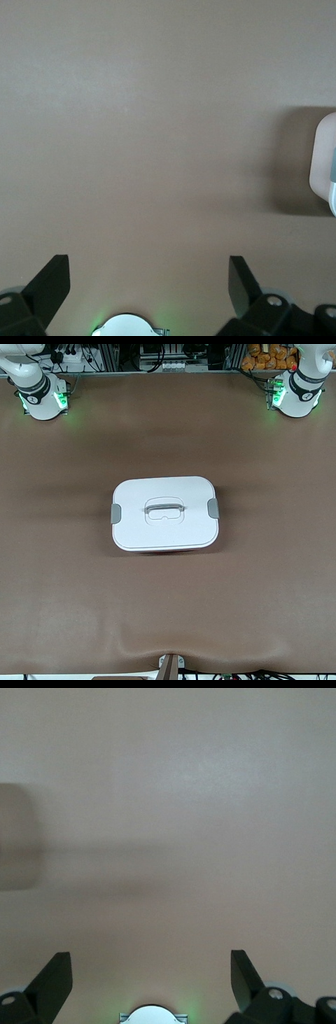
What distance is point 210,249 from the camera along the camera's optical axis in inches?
25.97

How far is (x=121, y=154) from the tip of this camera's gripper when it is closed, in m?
0.485

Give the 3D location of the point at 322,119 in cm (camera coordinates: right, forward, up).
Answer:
(34.4, 60.3, 10.8)

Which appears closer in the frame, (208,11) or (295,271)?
(208,11)

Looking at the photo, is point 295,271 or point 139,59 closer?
point 139,59

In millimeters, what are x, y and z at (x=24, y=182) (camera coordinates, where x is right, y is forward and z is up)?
(-344, 645, -34)

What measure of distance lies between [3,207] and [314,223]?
0.752 meters

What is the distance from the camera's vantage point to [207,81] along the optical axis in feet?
1.968

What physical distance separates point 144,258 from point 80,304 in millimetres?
217

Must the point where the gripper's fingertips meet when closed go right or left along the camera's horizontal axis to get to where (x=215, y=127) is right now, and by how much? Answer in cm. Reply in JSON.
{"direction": "right", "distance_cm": 11.9}

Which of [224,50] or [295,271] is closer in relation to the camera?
[224,50]

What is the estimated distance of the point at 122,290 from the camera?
2.245 ft

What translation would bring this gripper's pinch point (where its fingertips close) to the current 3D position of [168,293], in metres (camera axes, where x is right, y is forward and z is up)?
(0.012, 0.518, -0.254)

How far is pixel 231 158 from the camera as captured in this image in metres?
0.625

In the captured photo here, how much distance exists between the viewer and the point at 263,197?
0.637m

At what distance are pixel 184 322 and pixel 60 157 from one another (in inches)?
20.49

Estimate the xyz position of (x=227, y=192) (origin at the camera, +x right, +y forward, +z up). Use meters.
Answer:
(0.140, 0.637, -0.057)

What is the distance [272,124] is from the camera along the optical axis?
611mm

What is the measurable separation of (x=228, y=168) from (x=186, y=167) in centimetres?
9.7

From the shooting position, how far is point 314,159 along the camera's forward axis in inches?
23.62

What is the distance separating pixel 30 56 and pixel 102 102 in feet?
0.614

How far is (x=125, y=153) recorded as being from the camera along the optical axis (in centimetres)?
62.8

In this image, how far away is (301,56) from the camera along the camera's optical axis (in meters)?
0.588

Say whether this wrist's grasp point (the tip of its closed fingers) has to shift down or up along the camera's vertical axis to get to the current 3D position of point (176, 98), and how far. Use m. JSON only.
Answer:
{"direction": "up", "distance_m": 0.219}

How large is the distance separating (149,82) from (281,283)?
22.83 inches
